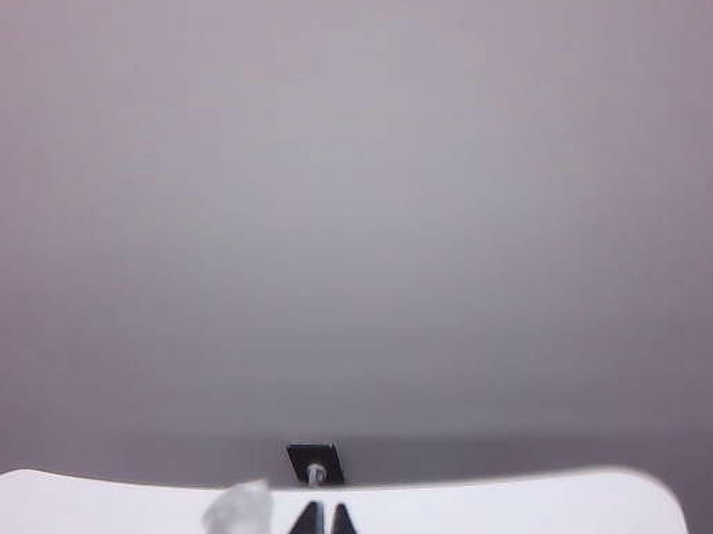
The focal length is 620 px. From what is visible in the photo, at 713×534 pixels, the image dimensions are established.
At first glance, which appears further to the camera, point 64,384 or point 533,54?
point 64,384

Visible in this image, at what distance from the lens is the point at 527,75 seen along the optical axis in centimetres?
64.6

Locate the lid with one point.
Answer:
(237,520)

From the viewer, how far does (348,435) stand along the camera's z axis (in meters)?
0.96

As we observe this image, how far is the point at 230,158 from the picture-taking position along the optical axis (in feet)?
2.52

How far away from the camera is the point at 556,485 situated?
538mm

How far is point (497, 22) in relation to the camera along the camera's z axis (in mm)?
629

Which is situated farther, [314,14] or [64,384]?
[64,384]

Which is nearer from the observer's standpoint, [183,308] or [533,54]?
[533,54]

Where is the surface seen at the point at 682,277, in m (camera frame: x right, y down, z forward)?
(0.374, 0.012, 0.707)

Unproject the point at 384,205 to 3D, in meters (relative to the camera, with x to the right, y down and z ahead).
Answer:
(0.034, -0.074, 0.756)

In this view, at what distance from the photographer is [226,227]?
818 mm

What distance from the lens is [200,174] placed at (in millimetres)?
788

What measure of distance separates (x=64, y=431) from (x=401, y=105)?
84.4 cm

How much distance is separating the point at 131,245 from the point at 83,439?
0.45 metres

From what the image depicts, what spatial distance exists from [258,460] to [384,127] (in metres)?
0.61

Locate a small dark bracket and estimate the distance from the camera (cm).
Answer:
[315, 457], 99.9 cm

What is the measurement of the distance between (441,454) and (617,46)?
609 millimetres

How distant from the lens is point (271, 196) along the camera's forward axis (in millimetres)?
781
